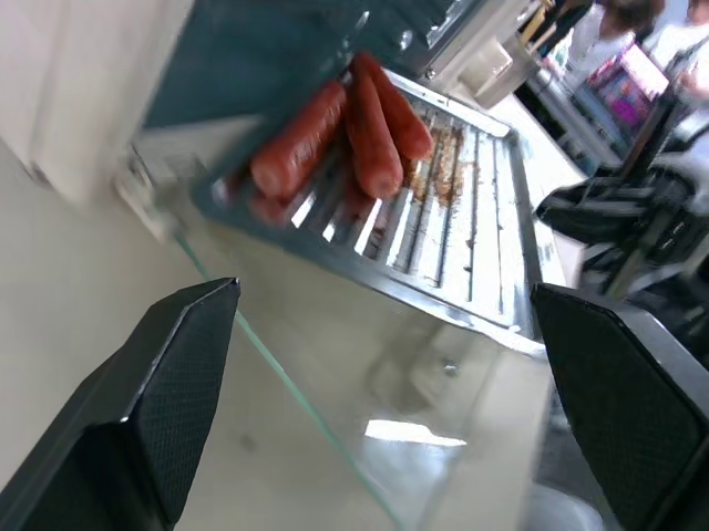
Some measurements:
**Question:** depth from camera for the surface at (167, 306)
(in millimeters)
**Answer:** 76 mm

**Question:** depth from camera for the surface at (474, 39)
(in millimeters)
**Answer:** 334 mm

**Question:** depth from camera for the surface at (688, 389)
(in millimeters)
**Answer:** 59 mm

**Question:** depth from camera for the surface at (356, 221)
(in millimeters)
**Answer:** 222 mm

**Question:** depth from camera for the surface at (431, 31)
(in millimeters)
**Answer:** 348 mm

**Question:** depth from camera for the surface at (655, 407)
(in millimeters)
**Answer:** 63 mm

